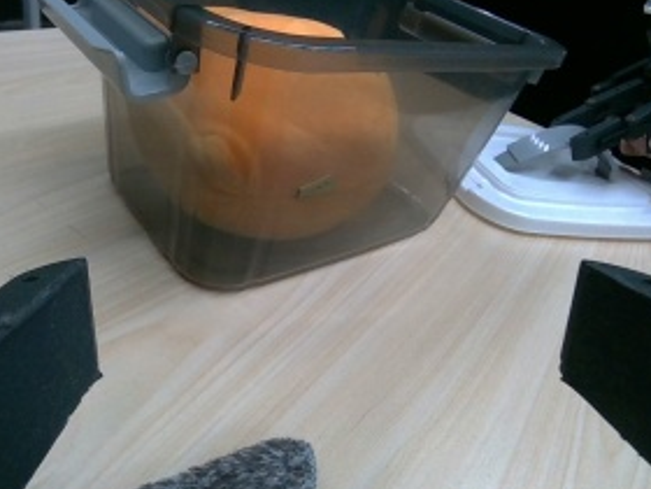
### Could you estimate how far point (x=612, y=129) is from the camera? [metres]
0.430 metres.

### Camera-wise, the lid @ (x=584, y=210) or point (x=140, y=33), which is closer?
Point (x=140, y=33).

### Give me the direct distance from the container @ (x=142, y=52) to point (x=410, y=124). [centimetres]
12.7 centimetres.

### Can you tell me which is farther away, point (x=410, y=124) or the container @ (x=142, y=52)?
Point (x=410, y=124).

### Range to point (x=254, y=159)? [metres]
0.199 metres.

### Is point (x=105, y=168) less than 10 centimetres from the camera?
No.

